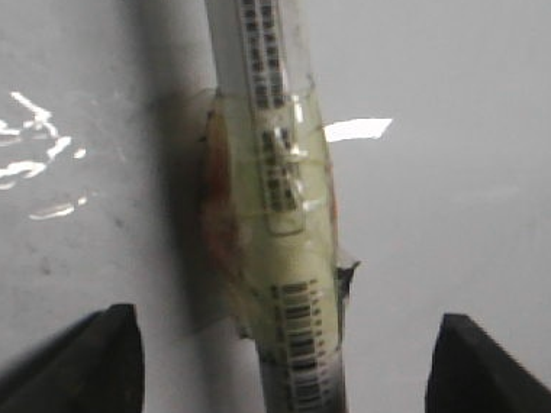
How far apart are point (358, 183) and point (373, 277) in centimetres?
2.4

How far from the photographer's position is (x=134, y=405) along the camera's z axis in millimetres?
109

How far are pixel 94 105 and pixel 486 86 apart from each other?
10.3 centimetres

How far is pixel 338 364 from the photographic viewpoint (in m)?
0.123

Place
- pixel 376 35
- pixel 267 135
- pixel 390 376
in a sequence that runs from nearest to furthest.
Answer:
pixel 267 135, pixel 376 35, pixel 390 376

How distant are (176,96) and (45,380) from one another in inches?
2.13

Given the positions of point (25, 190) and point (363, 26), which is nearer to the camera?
point (25, 190)

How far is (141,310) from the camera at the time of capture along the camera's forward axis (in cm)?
12.9

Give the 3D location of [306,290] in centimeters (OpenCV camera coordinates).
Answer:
(0.5, 1.3, 11.6)

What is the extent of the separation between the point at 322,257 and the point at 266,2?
0.041 m

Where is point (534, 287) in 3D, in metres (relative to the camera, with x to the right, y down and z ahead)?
(0.075, 0.023, 0.209)

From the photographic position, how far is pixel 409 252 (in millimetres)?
171

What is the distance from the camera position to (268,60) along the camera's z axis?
0.336ft

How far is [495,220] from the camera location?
0.191 meters

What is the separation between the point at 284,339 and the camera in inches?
4.64

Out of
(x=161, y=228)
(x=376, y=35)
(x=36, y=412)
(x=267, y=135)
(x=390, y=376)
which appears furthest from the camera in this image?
(x=390, y=376)

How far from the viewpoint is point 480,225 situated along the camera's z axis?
0.187 m

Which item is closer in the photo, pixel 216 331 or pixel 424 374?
pixel 216 331

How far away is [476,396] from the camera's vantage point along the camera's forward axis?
3.74 inches

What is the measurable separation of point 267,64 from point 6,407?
2.19 inches

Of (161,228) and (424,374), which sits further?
(424,374)

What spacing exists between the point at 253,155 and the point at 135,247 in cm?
3.1

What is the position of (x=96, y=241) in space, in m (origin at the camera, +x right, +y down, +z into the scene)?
(-0.030, 0.006, 0.121)
